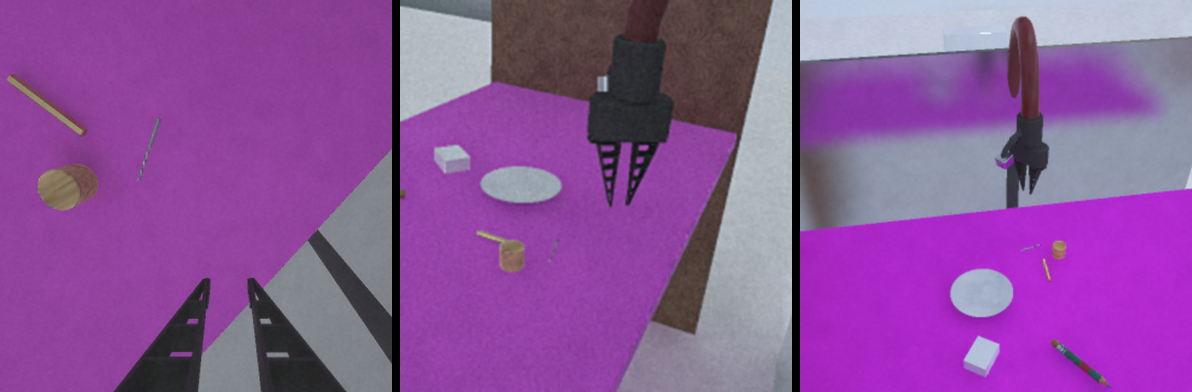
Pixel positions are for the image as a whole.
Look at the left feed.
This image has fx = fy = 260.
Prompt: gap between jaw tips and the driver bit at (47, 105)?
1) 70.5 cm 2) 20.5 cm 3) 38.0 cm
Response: 2) 20.5 cm

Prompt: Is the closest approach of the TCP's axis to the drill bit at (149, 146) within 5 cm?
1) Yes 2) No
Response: 2) No

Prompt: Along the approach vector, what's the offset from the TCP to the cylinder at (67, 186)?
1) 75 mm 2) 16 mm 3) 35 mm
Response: 1) 75 mm

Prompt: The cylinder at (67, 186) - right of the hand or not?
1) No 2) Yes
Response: 1) No

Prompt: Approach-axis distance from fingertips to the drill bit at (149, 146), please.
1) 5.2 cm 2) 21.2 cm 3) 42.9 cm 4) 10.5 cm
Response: 4) 10.5 cm

